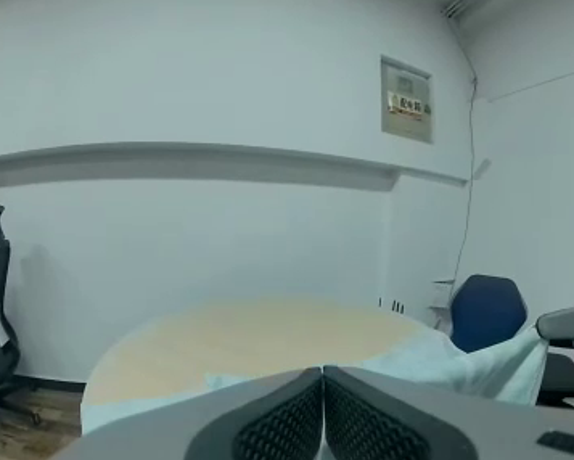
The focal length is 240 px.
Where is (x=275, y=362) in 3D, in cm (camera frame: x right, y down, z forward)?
(-3.3, 32.1, 53.7)

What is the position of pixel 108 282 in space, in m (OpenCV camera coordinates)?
(-0.997, 0.268, 1.185)

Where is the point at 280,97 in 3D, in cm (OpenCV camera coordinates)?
(-4.3, -69.8, 120.9)

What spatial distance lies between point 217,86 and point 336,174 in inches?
32.59

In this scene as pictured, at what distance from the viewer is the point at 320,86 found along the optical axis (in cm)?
125.3

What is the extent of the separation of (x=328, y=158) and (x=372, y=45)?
833 millimetres

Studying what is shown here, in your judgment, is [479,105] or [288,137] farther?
[479,105]

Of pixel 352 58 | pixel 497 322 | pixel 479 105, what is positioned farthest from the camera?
pixel 479 105

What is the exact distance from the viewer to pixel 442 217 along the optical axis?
152.9cm

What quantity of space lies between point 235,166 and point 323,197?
1.776ft

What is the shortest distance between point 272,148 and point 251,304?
77.5 centimetres

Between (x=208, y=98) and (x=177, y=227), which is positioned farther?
(x=177, y=227)

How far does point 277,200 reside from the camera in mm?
1387

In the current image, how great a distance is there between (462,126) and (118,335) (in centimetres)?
270.0

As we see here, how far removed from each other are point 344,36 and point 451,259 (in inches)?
66.68

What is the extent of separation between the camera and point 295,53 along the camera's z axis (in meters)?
1.210

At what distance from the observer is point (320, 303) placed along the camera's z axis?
965 millimetres

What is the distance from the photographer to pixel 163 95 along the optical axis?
1082 millimetres

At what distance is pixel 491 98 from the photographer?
4.415 feet

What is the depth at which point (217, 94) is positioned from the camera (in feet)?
3.743

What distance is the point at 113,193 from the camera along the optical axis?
1190mm

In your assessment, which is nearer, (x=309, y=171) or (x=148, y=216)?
(x=148, y=216)

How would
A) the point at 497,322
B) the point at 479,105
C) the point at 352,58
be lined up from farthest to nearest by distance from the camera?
the point at 479,105 > the point at 352,58 > the point at 497,322
